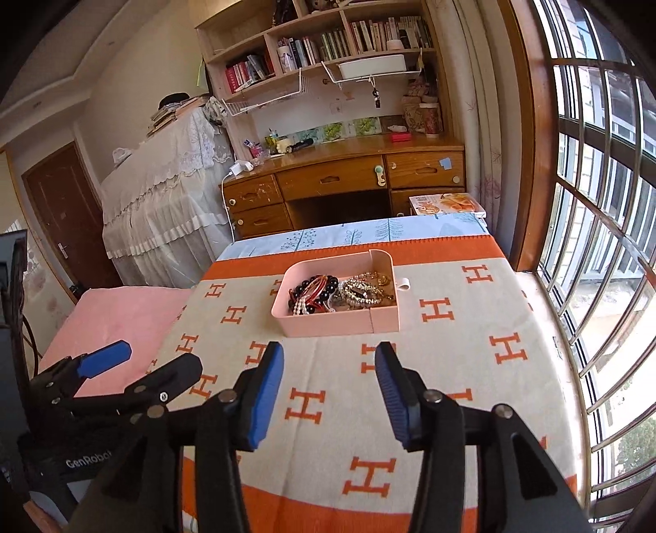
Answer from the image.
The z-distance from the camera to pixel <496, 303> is 31.3 centimeters.
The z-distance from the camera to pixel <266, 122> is 135.6 centimeters.
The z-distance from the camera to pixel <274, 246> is 60.7 centimeters.
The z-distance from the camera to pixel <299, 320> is 33.8 centimeters.
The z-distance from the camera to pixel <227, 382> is 32.8 centimeters.
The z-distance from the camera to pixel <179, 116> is 107.1 centimeters.
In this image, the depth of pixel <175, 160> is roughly 114.8 centimeters.
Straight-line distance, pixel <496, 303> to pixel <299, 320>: 29.1 centimeters.
